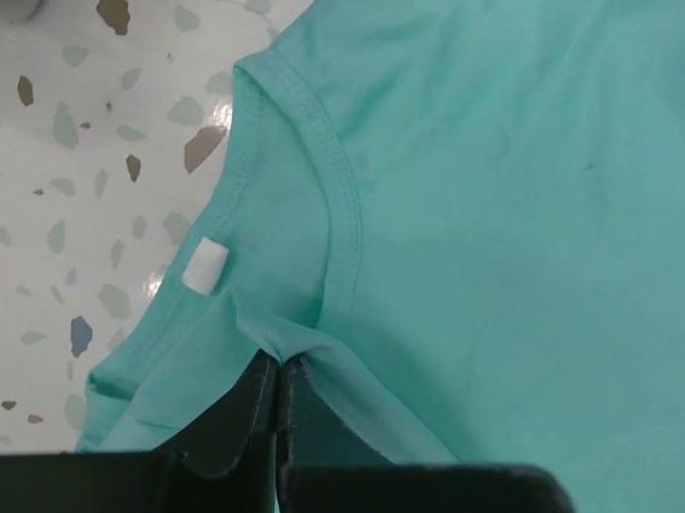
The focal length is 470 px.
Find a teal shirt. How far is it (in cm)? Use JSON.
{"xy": [493, 231], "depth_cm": 21.1}
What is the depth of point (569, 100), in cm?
20.0
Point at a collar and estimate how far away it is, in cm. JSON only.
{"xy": [336, 170], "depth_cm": 21.4}
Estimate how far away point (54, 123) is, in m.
0.229
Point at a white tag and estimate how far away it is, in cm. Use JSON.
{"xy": [204, 264], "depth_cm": 21.8}
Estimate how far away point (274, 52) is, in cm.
20.7
